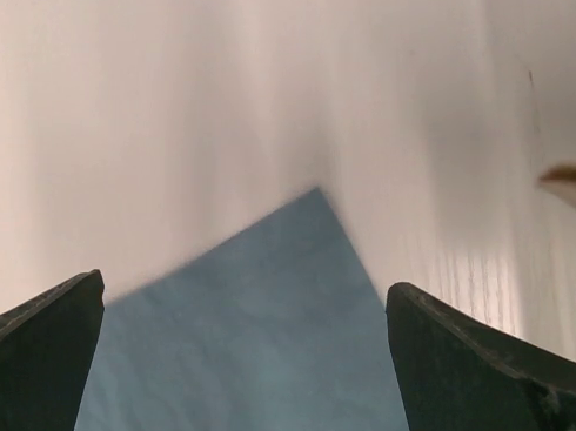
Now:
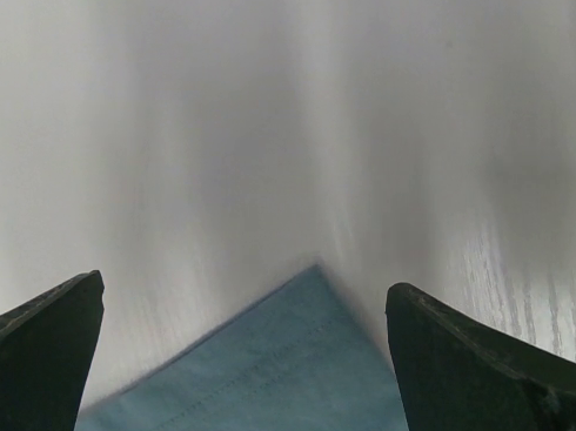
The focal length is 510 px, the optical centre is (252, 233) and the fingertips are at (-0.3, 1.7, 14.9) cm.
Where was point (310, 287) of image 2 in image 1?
[312, 201]
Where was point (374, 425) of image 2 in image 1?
[351, 303]
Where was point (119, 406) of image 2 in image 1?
[164, 284]
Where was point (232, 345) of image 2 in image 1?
[254, 240]
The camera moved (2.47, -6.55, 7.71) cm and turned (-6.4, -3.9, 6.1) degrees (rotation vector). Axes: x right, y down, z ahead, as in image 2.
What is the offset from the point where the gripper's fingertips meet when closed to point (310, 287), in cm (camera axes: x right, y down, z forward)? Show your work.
Match in image 1: (312, 201)
Lens distortion: small
With the camera's turn undone = (312, 201) rotated by (6.4, 3.9, -6.1) degrees = (342, 134)
Parallax in y = 134 − 287 = -153 px
Pixels from centre = 134 − 233 = -99 px
Depth = (focal length × move down − pixels from centre × move ahead) ÷ parallax = (510 × (-6.55) − (-99) × 7.71) ÷ (-153) = (-3340.5 − (-763.29)) ÷ (-153) = -2577.21 ÷ (-153) = 16.8 cm
Right of the camera = (x − centre x) × depth ÷ focal length = (310 − 252) × 16.8 ÷ 510 = 1.9 cm
Down from the camera = (y − centre y) × depth ÷ focal length = (287 − 233) × 16.8 ÷ 510 = 1.8 cm
From the fingertips = (right, down, depth) − fingertips = (1.9, 1.8, 16.8) − (-0.3, 1.7, 14.9) = (2.2, 0.1, 1.9) cm
Would closing now pinch that exact spot? maybe
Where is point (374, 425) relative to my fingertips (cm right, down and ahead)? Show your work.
Match in image 1: (351, 303)
Lens distortion: small
With the camera's turn undone = (351, 303) rotated by (6.4, 3.9, -6.1) degrees = (391, 234)
Parallax in y = 234 − 425 = -191 px
Pixels from centre = 234 − 233 = 1 px
Depth = (focal length × move down − pixels from centre × move ahead) ÷ parallax = (510 × (-6.55) − 1 × 7.71) ÷ (-191) = (-3340.5 − 7.71) ÷ (-191) = -3348.21 ÷ (-191) = 17.5 cm
Right of the camera = (x − centre x) × depth ÷ focal length = (374 − 252) × 17.5 ÷ 510 = 4.2 cm
Down from the camera = (y − centre y) × depth ÷ focal length = (425 − 233) × 17.5 ÷ 510 = 6.6 cm
From the fingertips = (right, down, depth) − fingertips = (4.2, 6.6, 17.5) − (-0.3, 1.7, 14.9) = (4.5, 4.9, 2.6) cm
Would closing now pinch that exact spot? no
